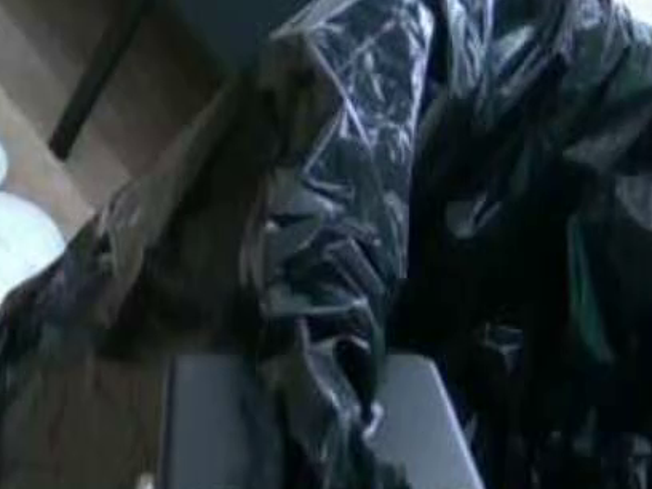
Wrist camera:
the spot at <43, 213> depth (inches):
29.2
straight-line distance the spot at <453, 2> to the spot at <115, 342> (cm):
8.9
